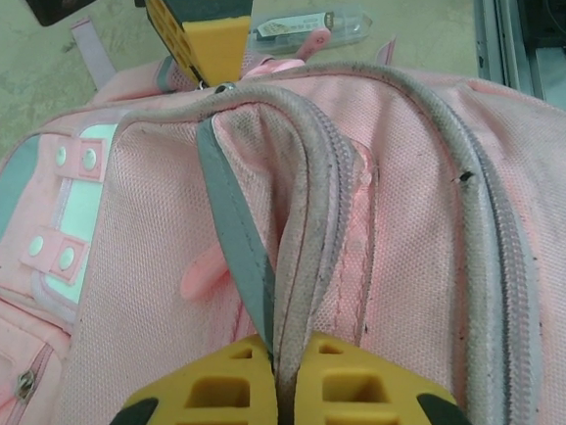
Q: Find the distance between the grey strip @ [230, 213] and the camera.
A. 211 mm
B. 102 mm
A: B
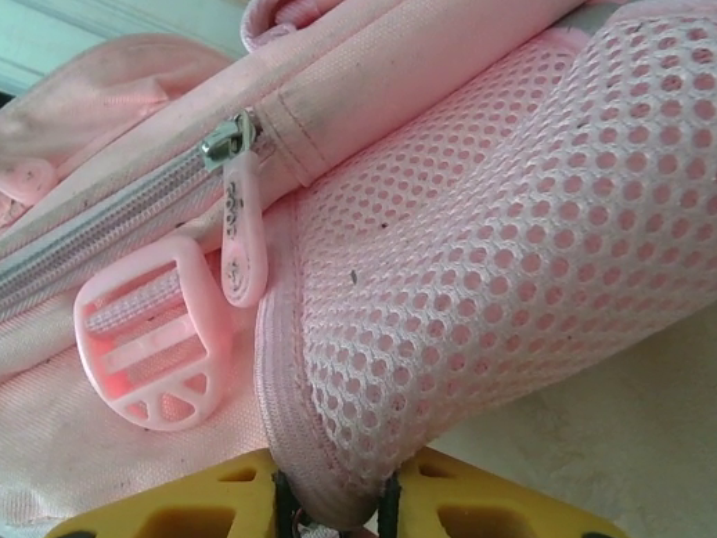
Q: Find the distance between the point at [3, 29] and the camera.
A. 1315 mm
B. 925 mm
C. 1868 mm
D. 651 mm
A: D
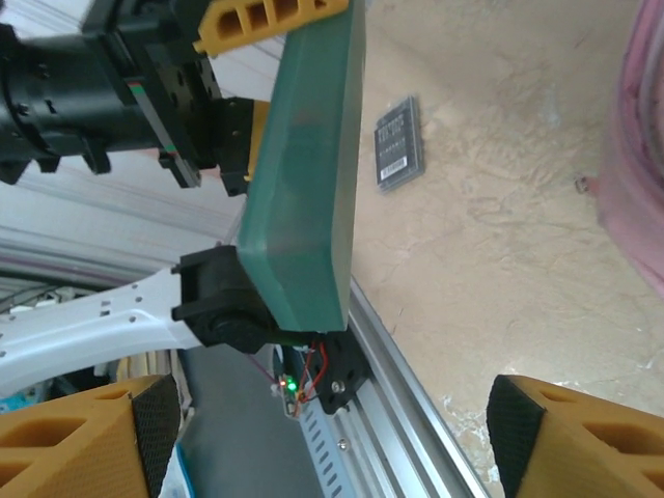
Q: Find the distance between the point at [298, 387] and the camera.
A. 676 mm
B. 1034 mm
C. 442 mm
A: C
